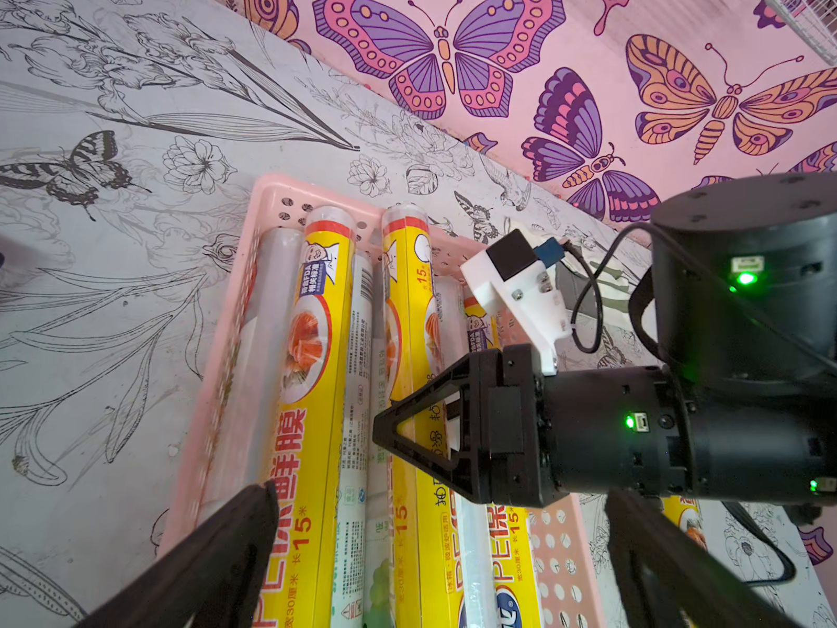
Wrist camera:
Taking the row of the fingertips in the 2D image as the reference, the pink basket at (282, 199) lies above it.
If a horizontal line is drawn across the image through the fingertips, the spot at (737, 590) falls below it.
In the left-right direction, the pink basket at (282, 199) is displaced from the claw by 12.1 centimeters to the left.
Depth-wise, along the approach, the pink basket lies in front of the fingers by 21.1 centimeters.
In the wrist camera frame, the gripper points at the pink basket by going up.
